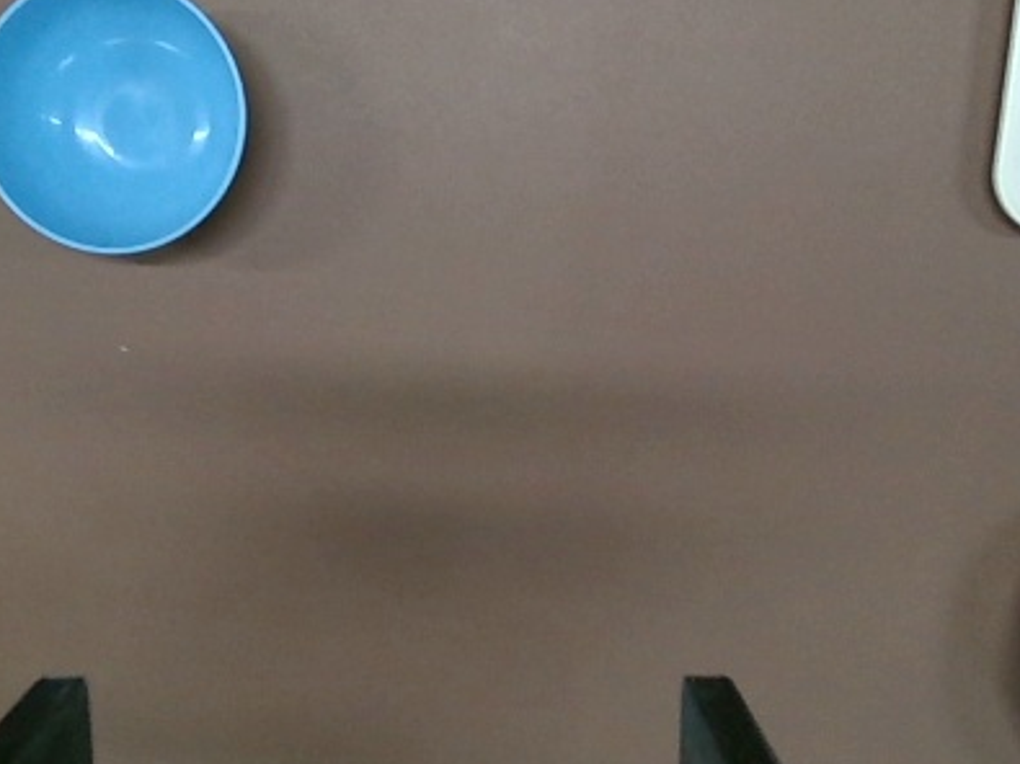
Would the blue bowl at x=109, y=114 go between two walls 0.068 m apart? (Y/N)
N.
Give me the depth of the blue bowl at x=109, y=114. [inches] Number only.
20.4
